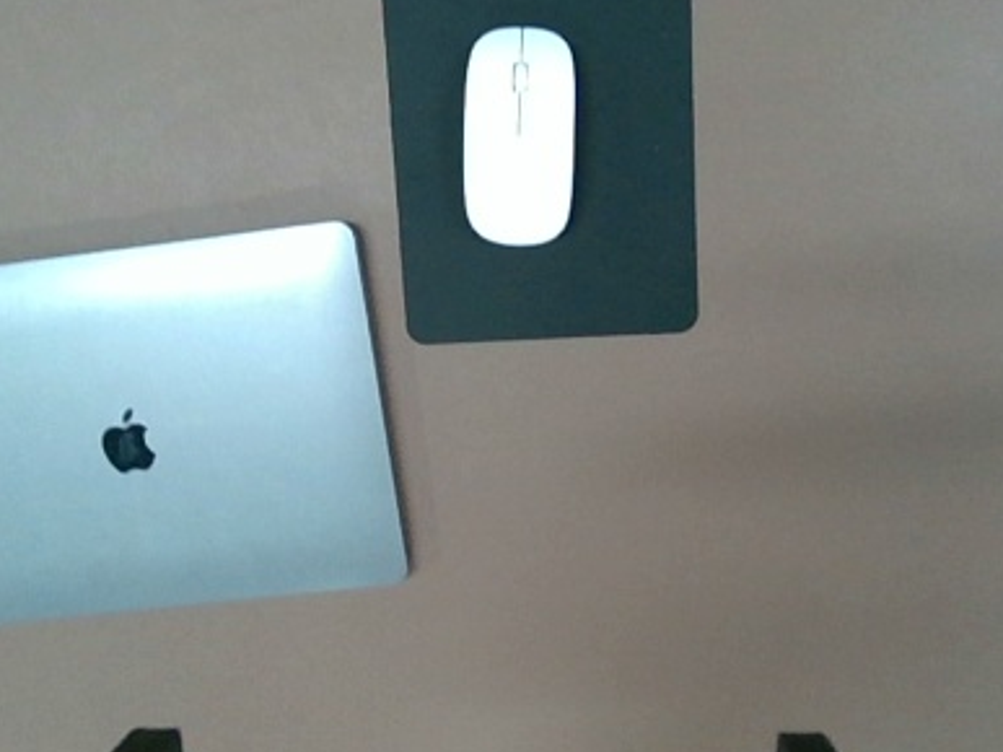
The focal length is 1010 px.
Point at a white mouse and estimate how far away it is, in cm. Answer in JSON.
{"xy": [519, 76], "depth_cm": 51.8}
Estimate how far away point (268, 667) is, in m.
0.614
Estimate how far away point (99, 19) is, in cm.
53.8
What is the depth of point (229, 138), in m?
0.549
